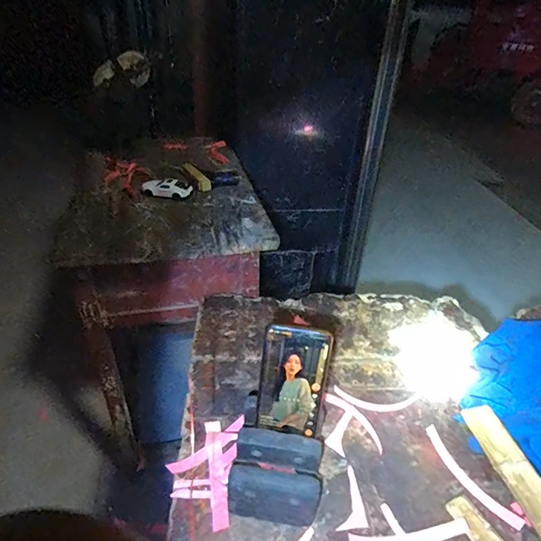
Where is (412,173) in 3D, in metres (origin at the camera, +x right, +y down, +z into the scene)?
(0.771, -0.528, 2.261)

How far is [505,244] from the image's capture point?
216.3 centimetres

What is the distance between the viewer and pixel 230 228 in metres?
0.768

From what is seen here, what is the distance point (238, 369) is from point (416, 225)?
184.7cm

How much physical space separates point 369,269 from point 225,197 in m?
1.578

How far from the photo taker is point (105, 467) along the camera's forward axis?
3.484 feet

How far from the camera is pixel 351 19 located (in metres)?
0.950

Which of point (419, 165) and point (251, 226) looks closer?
point (251, 226)

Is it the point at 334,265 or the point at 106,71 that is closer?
the point at 106,71

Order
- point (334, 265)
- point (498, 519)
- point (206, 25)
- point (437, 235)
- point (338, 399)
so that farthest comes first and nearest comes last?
point (437, 235), point (334, 265), point (206, 25), point (338, 399), point (498, 519)

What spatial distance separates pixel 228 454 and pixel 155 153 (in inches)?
32.97

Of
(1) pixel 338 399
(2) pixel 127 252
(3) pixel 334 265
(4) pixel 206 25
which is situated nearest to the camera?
(1) pixel 338 399

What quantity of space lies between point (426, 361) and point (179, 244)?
0.464m

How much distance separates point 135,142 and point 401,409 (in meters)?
0.899

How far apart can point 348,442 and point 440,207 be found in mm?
1918

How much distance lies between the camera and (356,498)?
0.522 m

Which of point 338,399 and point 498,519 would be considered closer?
point 498,519

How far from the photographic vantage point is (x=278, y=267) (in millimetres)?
1322

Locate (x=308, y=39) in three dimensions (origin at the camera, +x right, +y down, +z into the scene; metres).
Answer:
(0.090, -0.543, 0.977)

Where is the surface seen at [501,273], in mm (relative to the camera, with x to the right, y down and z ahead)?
(1203, 17, 2165)

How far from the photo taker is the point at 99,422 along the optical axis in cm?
102.4

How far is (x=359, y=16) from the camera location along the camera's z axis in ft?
3.112

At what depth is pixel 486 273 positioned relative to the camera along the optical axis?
2191 mm
